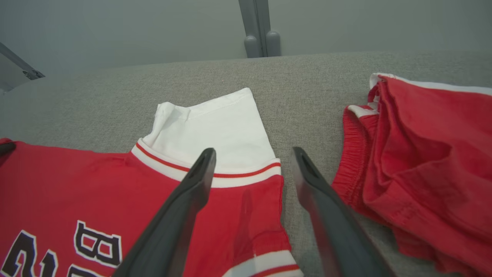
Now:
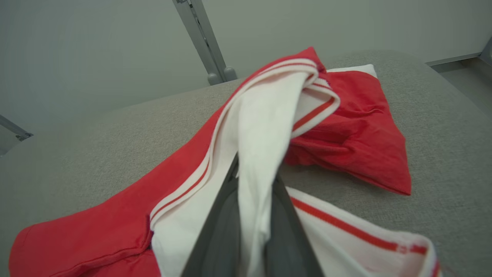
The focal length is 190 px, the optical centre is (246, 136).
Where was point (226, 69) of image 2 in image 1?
[269, 33]
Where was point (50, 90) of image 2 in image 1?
[56, 25]
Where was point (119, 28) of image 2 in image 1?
out of view
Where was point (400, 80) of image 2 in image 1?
out of view
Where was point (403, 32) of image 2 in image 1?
out of view
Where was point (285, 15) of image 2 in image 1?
out of view
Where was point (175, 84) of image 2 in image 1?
[203, 42]
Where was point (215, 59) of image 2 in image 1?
[261, 17]
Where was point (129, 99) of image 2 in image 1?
[147, 51]
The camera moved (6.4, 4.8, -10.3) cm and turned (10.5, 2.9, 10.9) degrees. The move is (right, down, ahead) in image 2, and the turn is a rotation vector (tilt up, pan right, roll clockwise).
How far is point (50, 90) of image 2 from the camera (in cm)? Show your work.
In image 1: (56, 25)
Lens distortion: too large to triangulate
Depth ≈ 62.1 cm
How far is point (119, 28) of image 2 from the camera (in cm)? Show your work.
In image 1: out of view, so can't triangulate
Depth ≈ 50.5 cm
